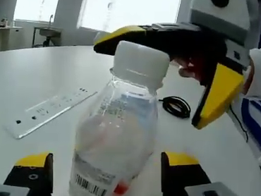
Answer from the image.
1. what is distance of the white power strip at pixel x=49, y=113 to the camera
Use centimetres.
27.0 centimetres.
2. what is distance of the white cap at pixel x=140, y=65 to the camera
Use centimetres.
7.8 centimetres.
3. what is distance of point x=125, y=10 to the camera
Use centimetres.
222.5 centimetres.
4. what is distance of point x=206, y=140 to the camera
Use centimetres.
35.8 centimetres.
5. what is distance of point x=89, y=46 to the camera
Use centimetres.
133.1 centimetres.
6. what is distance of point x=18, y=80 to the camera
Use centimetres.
34.2 centimetres.
